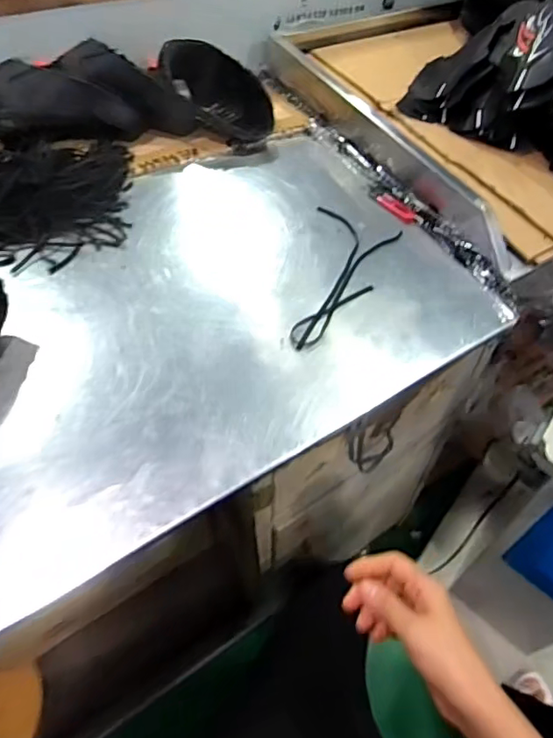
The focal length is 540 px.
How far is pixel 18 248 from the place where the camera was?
2.248 ft

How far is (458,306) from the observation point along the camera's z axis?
654 millimetres

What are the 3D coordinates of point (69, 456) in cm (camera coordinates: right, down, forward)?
(-19.0, 7.5, 56.1)

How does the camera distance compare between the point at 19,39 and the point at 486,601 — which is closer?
the point at 19,39

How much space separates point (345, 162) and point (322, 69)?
0.589ft

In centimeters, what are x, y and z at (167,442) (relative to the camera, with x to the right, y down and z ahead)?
(-10.2, 6.6, 56.6)

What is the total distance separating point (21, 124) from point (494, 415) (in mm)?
1083

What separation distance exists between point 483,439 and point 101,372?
3.142 feet

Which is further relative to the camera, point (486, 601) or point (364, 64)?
point (486, 601)

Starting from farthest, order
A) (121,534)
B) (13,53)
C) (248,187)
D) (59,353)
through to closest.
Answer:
(13,53) > (248,187) > (59,353) > (121,534)

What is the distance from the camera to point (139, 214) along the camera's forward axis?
72.7 centimetres

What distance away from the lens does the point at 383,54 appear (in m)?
0.960

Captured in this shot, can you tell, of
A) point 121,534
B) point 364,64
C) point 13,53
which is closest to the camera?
point 121,534

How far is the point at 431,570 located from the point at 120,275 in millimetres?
930

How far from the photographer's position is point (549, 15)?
2.327 ft

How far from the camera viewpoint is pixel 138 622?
112.0 centimetres

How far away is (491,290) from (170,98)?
0.538m

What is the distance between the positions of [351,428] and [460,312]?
7.74 inches

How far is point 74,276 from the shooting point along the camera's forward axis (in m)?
0.670

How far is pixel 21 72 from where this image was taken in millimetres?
722

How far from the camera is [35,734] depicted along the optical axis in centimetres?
105.8

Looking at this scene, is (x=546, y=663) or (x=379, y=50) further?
(x=546, y=663)

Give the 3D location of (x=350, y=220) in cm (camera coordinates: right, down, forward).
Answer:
(10.4, -21.0, 73.3)
